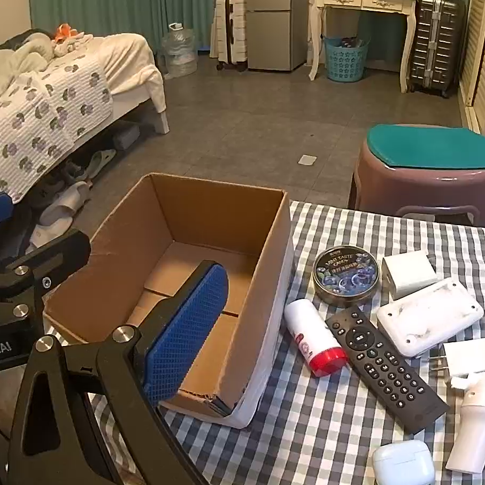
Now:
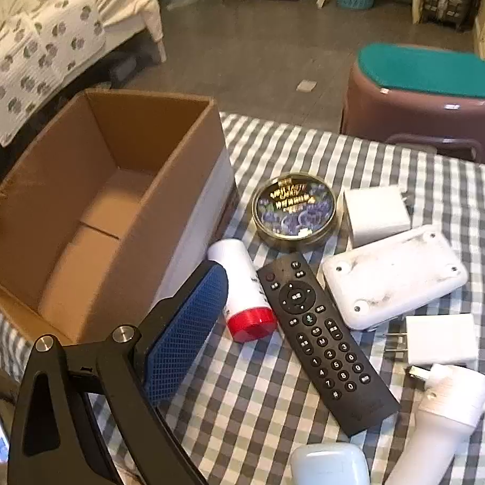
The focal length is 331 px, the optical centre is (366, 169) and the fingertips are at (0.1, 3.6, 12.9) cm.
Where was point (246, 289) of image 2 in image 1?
[321, 336]
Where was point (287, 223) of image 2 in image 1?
[344, 284]
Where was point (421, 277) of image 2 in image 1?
[451, 314]
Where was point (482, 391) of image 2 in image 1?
out of view
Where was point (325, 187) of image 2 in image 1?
[368, 255]
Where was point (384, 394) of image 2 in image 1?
[436, 399]
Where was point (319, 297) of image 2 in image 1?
[377, 337]
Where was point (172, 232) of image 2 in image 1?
[269, 296]
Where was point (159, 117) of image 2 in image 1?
[229, 202]
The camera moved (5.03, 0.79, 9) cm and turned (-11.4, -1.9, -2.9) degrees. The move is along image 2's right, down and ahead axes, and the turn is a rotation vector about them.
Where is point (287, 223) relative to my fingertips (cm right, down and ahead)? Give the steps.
Match in image 1: (344, 284)
Lens distortion: small
Corrected for the turn = (344, 284) rotated by (11.4, 1.9, 2.9) degrees = (352, 213)
Disparity in x = 352 - 287 = 65 px
Pixels from centre = 352 - 366 = -14 px
Depth = (focal length × move right - pixels from centre × move ahead) / disparity = (331 × 5.03 - (-14) × 9) / 65 = (1664.93 - (-126)) / 65 = 1790.93 / 65 = 27.6 cm
Right of the camera ≈ -6.7 cm
Down from the camera ≈ 4.6 cm
From the fingertips = (right, down, depth) - fingertips = (-6.7, 4.6, 27.6) - (0.1, 3.6, 12.9) = (-6.8, 1.0, 14.7) cm
If I closed now, would that point be between the fingertips? no
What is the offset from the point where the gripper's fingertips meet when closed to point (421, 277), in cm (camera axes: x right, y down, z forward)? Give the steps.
Match in image 1: (451, 314)
Lens distortion: too large to triangulate
Estimated depth ≈ 24.7 cm
Right of the camera ≈ 4.3 cm
Down from the camera ≈ 8.4 cm
From the fingertips = (right, down, depth) - fingertips = (4.3, 8.4, 24.7) - (0.1, 3.6, 12.9) = (4.2, 4.8, 11.8) cm
If I closed now, would that point be between the fingertips? no
